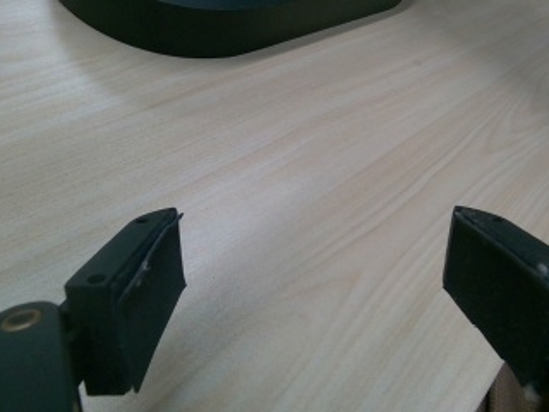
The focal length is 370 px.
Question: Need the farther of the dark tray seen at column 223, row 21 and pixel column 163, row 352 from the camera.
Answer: The dark tray seen at column 223, row 21

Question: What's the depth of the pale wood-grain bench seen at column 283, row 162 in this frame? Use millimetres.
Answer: 184 mm

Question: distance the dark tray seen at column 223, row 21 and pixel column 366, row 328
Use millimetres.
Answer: 162 mm

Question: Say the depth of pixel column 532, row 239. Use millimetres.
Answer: 78 mm

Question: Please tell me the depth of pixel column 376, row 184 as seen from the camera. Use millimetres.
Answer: 194 mm

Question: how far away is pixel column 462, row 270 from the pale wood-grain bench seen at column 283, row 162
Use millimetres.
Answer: 109 mm

